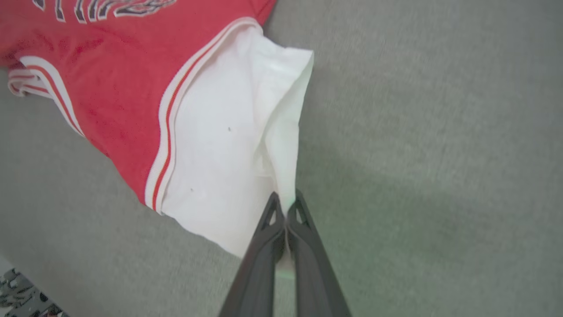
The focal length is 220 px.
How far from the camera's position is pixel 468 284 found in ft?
0.435

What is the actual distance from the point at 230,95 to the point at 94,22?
16.5cm

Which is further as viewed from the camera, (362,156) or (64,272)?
(64,272)

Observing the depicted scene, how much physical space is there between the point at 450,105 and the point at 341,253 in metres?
0.128

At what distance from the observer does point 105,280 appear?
175 mm

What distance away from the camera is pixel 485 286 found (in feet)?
0.428

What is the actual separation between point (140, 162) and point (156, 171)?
0.017 meters

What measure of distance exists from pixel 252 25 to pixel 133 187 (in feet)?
0.493

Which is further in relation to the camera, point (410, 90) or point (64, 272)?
point (64, 272)

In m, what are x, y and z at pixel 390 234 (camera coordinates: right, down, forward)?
(0.072, 0.050, 0.142)

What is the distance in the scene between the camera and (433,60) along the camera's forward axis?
0.517 feet

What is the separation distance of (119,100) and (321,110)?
16.1cm

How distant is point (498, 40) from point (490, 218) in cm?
13.5

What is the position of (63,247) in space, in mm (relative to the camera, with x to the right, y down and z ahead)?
(-197, 80, 185)

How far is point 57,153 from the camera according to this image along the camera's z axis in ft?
0.633

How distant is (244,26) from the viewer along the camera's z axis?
0.527ft

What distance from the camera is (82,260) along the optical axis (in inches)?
7.08

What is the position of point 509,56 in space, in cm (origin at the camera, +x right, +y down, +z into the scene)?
(17.1, -7.7, 15.4)

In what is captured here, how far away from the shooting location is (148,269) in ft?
0.551

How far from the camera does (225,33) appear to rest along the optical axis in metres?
0.160

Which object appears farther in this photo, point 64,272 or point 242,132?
point 64,272
